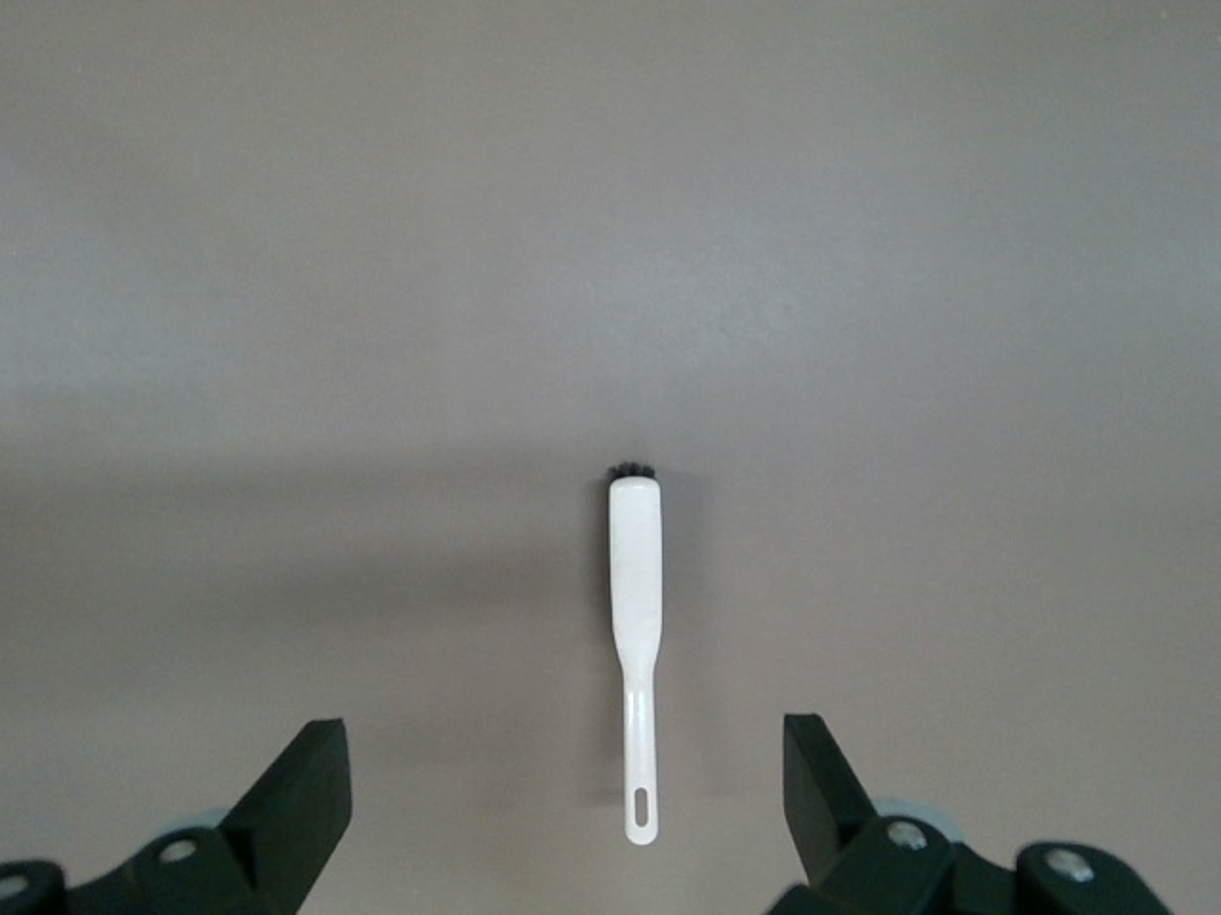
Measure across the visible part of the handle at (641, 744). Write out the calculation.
Real size ≈ 11.5 cm
Opposite edges: (641, 685), (641, 843)
Size in the image = 843 - 685 = 158 px
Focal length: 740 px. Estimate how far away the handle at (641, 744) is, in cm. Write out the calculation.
Distance from the camera = focal length * real size / size in the image = 740 * 11.5 / 158 = 53.9 cm
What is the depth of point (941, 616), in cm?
61.6
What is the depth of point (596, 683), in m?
0.616
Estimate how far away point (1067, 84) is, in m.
0.563
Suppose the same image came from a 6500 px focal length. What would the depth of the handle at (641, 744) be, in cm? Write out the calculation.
Distance from the camera = focal length * real size / size in the image = 6500 * 11.5 / 158 = 473.1 cm
